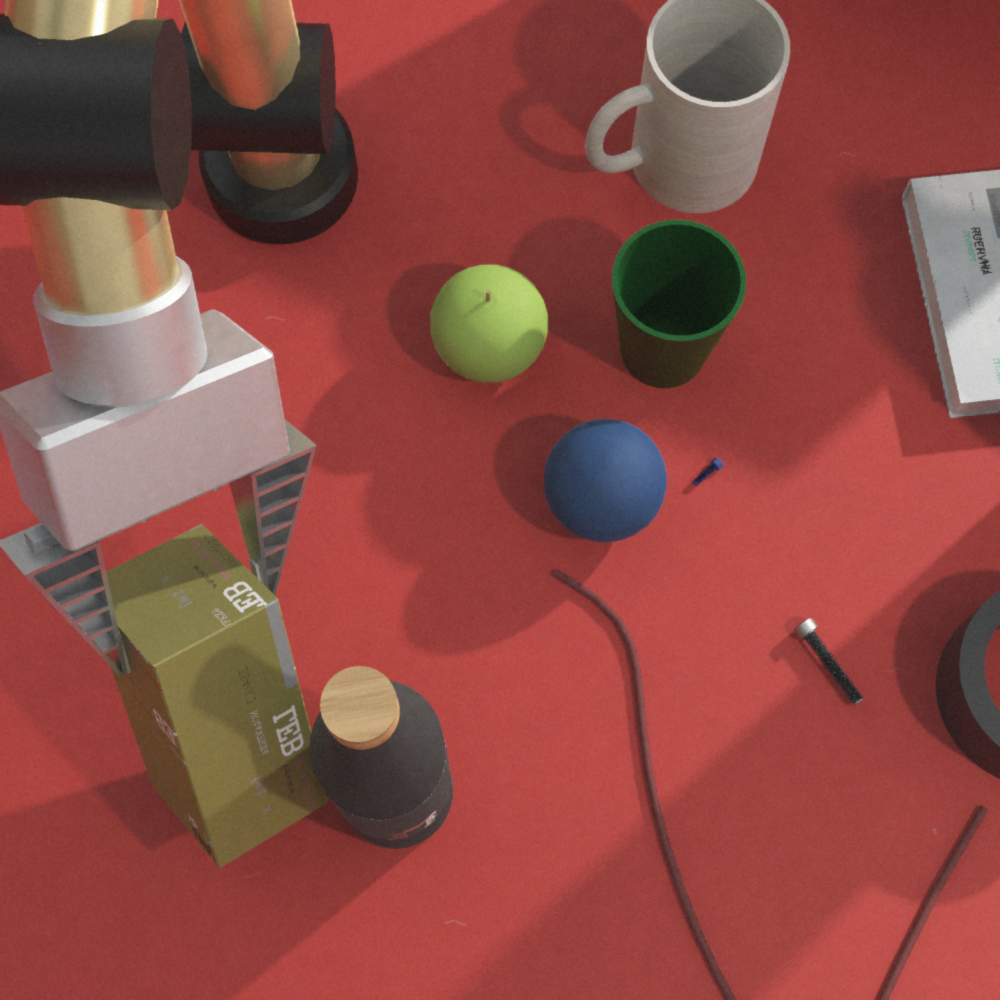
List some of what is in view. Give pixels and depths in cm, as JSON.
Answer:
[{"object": "box", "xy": [213, 693], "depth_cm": 71.6}, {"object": "ball", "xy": [605, 480], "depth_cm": 83.0}]

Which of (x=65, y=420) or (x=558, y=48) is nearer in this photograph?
(x=65, y=420)

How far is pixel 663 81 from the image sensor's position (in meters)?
0.850

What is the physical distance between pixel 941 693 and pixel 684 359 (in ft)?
0.735

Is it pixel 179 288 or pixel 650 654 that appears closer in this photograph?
pixel 179 288

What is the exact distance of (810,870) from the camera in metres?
0.830

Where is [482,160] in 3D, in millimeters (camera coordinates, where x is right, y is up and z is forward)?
(-11, 205, 965)

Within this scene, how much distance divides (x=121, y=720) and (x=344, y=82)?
1.342 feet

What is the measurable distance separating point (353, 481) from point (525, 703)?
0.159 meters

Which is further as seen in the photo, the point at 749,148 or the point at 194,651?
the point at 749,148

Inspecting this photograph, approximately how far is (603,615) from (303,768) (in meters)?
0.193

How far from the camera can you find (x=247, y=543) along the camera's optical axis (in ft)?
2.441

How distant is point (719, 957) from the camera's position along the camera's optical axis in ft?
2.679

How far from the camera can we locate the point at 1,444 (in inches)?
35.71

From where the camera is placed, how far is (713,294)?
34.85 inches

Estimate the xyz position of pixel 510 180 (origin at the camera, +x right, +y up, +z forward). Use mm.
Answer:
(6, 192, 960)

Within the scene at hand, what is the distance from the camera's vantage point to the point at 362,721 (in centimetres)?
62.3

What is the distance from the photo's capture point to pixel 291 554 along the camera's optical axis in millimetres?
886
